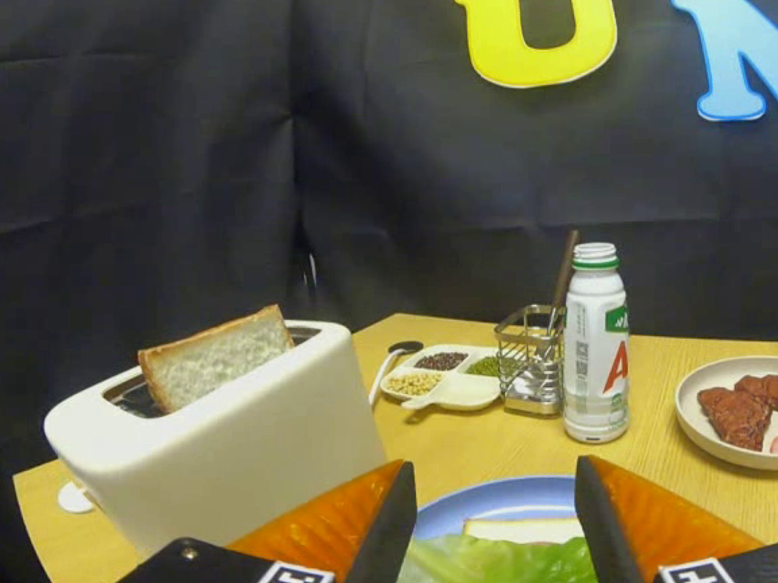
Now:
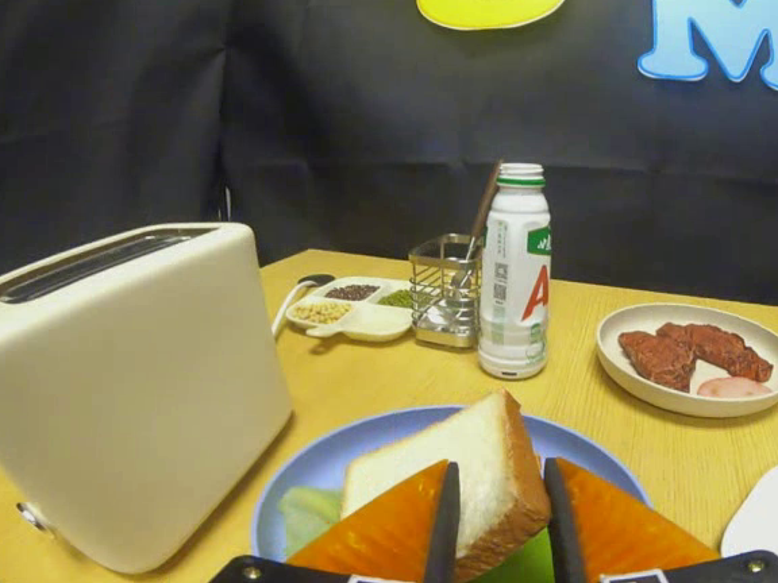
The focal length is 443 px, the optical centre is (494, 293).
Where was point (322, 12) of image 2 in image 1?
[379, 78]
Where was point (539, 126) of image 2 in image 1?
[609, 181]
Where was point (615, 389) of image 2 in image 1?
[692, 448]
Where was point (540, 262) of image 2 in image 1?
[619, 339]
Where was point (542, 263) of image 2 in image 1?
[620, 340]
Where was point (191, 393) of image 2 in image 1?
[303, 481]
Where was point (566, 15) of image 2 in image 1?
[618, 61]
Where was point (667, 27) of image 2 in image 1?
[720, 65]
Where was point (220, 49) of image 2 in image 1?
[286, 116]
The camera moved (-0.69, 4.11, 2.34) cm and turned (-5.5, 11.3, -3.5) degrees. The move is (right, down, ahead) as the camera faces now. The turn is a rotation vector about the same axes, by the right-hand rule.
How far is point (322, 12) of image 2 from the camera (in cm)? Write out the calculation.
In image 1: (379, 78)
Lens distortion: too large to triangulate
Estimated depth ≈ 68.6 cm
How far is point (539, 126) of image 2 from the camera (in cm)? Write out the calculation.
In image 1: (609, 181)
Lens distortion: too large to triangulate
Estimated depth ≈ 69.1 cm
